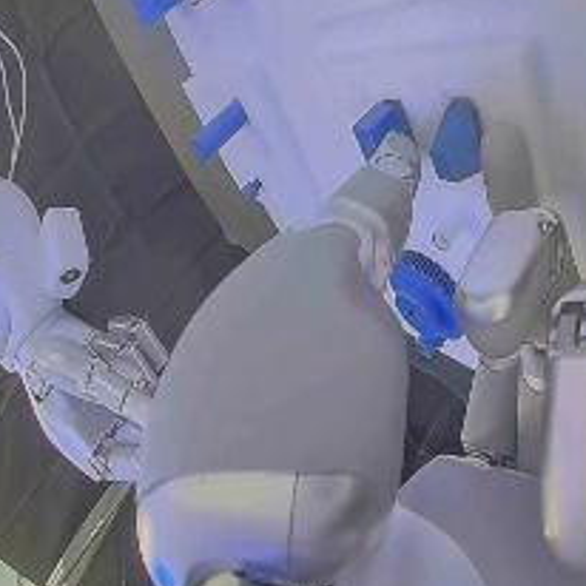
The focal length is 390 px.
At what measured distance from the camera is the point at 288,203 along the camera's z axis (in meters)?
0.318

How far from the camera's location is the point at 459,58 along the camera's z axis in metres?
0.107

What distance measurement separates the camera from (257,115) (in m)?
0.271

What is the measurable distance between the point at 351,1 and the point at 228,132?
158mm

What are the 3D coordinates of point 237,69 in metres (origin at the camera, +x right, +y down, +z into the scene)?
(-0.045, -0.121, 0.260)

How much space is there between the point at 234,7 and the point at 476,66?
0.563 ft

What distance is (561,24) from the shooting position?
7.2 cm

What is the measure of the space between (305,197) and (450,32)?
0.602 ft

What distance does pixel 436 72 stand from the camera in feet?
0.387

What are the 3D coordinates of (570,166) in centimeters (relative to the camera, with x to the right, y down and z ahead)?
(8.4, -3.2, 9.5)

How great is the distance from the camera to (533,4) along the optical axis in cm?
7.6

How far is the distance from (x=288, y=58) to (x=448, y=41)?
0.363ft

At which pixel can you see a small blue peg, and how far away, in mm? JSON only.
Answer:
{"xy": [456, 140], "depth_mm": 111}

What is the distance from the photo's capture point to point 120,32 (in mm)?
595

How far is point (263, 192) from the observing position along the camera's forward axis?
35.2 centimetres
